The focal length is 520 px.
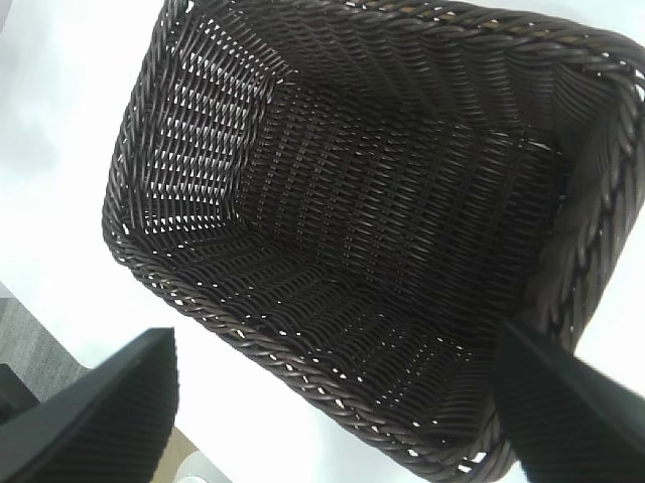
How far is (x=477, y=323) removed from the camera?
0.287m

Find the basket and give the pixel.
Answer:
[303,367]

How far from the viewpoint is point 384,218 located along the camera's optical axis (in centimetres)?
32.3

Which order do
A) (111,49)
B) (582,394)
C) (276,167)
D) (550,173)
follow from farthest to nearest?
(111,49), (276,167), (550,173), (582,394)

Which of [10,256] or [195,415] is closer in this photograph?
[195,415]

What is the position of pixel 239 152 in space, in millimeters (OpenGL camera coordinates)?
(-61, 55, -364)

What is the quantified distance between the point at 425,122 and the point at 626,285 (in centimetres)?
14.6

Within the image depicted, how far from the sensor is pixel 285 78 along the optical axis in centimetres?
36.6

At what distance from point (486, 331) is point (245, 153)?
201 millimetres

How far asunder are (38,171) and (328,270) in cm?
34.4

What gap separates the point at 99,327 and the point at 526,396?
410 millimetres

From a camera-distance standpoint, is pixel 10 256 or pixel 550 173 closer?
pixel 550 173

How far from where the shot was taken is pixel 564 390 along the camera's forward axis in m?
0.090

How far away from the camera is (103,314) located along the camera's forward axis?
441 millimetres

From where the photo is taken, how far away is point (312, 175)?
35.1cm

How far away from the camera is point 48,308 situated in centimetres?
46.9

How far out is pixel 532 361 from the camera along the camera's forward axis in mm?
101

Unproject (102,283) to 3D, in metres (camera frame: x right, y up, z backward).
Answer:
(-0.192, -0.046, -0.448)
